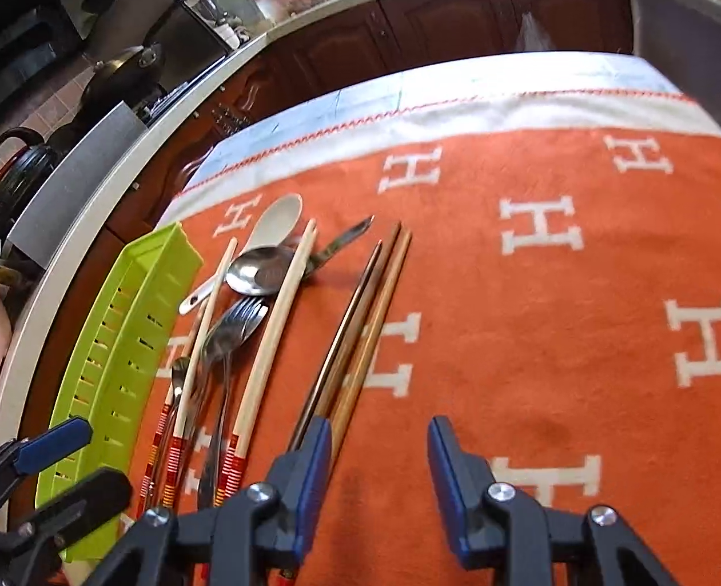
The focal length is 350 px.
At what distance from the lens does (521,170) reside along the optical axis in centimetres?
20.6

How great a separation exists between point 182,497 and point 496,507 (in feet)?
0.628

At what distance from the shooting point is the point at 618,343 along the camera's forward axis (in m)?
0.123

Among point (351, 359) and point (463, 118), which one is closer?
point (351, 359)

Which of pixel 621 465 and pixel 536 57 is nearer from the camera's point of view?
pixel 621 465

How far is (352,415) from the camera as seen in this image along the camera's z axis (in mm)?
158

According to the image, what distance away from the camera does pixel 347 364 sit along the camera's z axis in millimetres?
175

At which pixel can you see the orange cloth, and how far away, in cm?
(577, 311), 14.0 cm

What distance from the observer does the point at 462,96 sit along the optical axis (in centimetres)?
29.8

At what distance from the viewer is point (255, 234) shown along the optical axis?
0.864 ft

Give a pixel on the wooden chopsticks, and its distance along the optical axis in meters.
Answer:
(380,317), 0.180 meters

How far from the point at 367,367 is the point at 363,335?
19 millimetres

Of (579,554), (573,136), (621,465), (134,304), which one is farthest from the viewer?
(134,304)

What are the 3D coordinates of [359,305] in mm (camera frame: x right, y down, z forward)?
(0, 7, 191)

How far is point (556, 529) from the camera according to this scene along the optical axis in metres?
0.061

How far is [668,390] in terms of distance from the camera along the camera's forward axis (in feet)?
0.332

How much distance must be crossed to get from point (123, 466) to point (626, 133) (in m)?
0.462

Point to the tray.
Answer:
(109,353)

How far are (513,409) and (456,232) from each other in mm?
107

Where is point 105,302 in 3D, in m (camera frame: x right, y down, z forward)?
(-0.267, 0.000, 0.295)
